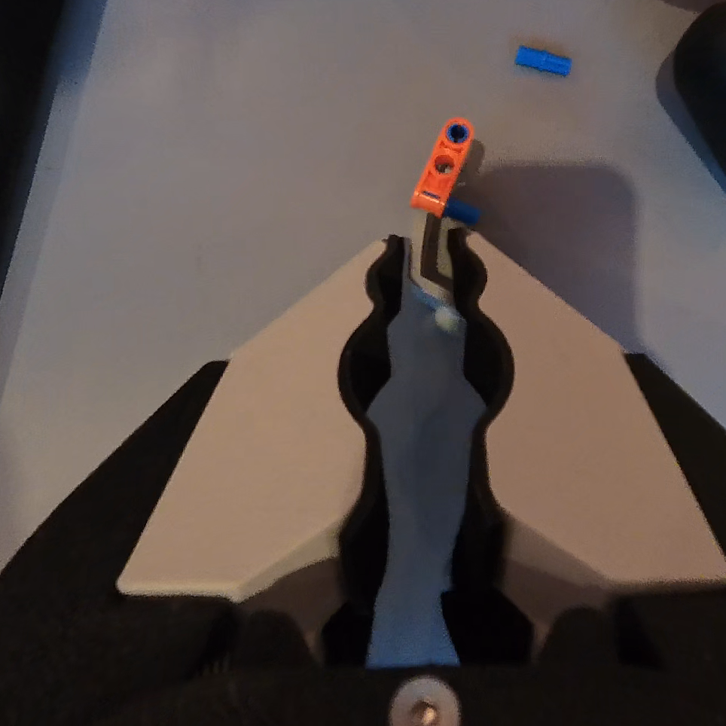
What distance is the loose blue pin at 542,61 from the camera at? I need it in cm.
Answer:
approx. 15.8 centimeters
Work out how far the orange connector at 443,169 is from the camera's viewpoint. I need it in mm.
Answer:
approx. 137 millimeters
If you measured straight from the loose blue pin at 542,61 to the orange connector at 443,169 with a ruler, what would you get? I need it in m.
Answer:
approx. 0.055 meters
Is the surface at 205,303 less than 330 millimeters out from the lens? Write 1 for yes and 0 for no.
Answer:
1
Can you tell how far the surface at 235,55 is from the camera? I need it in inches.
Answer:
approx. 6.9 inches
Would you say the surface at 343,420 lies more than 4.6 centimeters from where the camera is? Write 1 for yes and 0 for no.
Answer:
1
